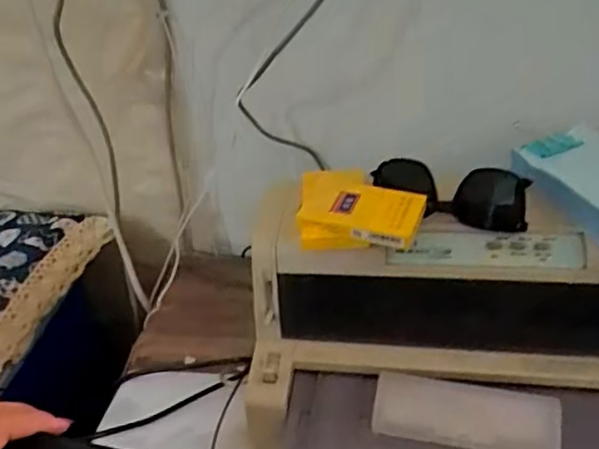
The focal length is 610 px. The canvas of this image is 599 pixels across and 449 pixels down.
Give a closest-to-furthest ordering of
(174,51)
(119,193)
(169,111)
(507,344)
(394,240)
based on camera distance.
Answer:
(394,240)
(507,344)
(174,51)
(169,111)
(119,193)

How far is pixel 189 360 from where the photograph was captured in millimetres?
699

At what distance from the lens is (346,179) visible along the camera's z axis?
0.567 m

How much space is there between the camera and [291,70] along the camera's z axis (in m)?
0.611

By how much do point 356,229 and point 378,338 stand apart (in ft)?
0.403

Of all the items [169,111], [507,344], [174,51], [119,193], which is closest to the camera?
[507,344]

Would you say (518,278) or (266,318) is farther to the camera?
(266,318)

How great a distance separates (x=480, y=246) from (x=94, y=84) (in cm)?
46.9

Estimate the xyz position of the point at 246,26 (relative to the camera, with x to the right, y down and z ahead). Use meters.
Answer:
(-0.056, -0.211, 0.650)

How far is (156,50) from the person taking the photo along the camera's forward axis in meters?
0.670

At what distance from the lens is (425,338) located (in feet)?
1.866

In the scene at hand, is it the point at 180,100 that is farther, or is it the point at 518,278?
the point at 180,100

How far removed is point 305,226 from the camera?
1.721ft

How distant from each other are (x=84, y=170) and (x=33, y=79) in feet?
0.459

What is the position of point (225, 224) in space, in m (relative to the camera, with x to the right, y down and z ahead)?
(-0.100, 0.001, 0.833)

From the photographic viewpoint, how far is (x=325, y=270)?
0.556m

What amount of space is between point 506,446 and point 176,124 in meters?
0.501

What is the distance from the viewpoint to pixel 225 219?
0.827 meters

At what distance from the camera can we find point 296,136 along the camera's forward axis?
75.3 cm

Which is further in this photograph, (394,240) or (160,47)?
(160,47)

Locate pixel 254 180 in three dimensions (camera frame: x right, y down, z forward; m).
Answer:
(-0.056, -0.055, 0.774)

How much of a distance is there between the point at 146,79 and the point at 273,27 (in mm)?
220

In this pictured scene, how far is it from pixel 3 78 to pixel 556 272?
656 millimetres
